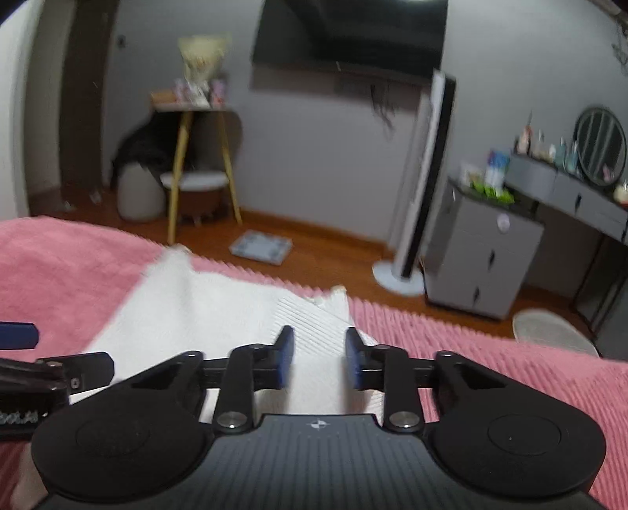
**Which is farther from the spot the photo was taken from, the surface at [91, 144] or the surface at [490, 415]?**
surface at [91, 144]

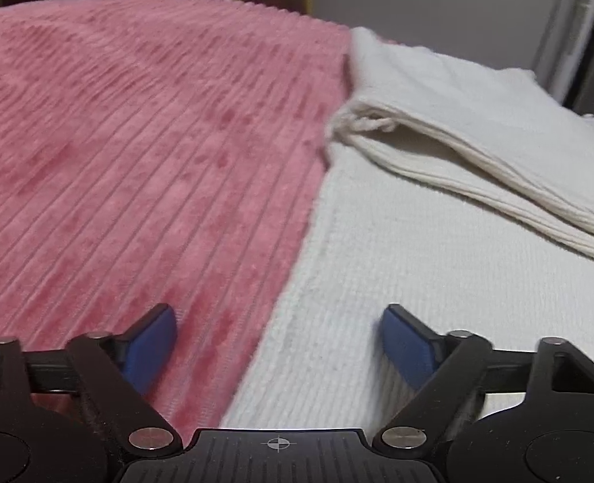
**Which is farther from the spot the photo was taken from, the surface at [486, 53] or the surface at [318, 362]?**
surface at [486, 53]

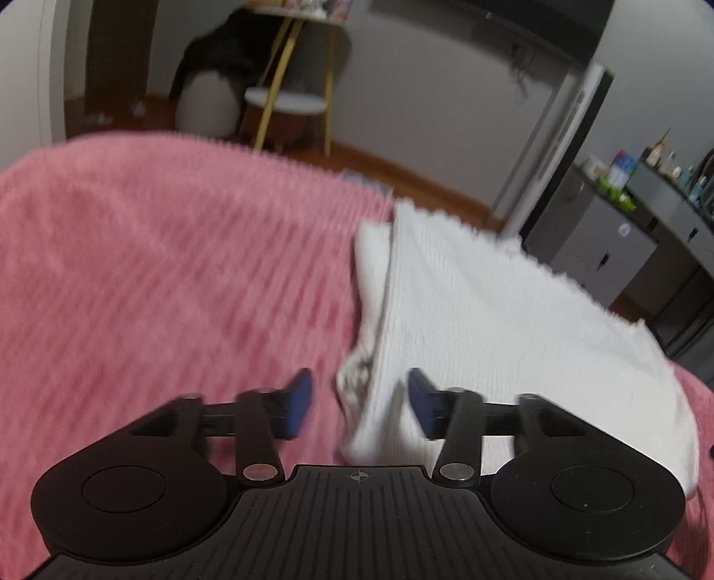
**Which is farther from the spot the photo was taken from, the surface at [346, 93] or the surface at [442, 353]?**
surface at [346, 93]

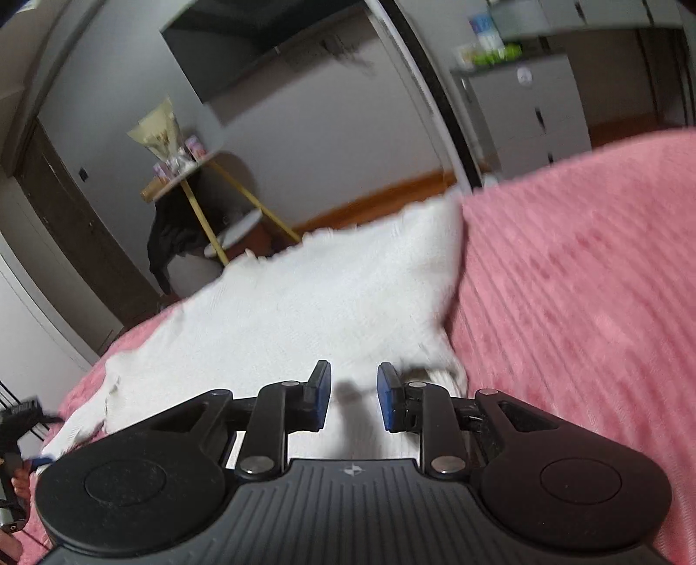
**Which is farther from the spot the photo was taken from, the surface at [257, 161] or the surface at [178, 165]?**
surface at [257, 161]

